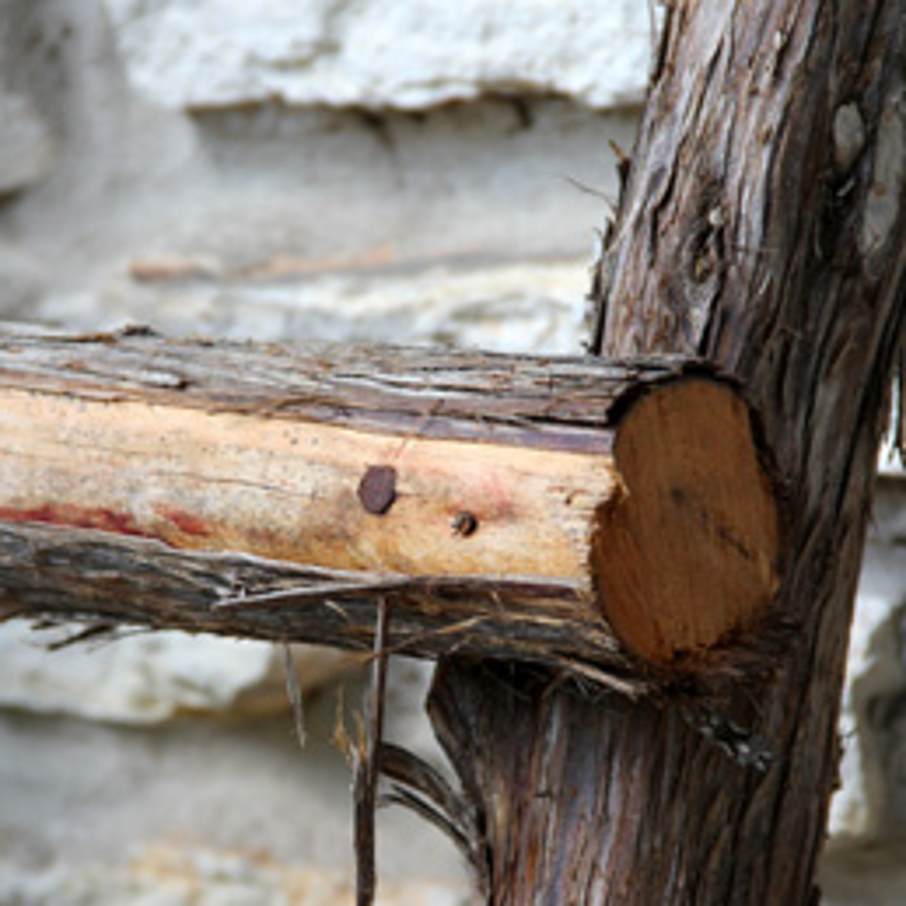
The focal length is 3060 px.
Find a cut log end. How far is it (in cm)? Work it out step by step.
Location: (687, 526)
Edges: (676, 666), (697, 379)
Apparent span = √((697 − 676)² + (666 − 379)²) = 288 px
Actual span ≈ 9.6 cm
Depth = focal length × actual span / apparent span = 3060 × 9.6 / 288 = 102.0 cm
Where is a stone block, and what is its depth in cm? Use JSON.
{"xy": [404, 5], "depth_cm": 138.4}
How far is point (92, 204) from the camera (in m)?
1.501
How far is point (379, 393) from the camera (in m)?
1.036
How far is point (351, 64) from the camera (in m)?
1.399
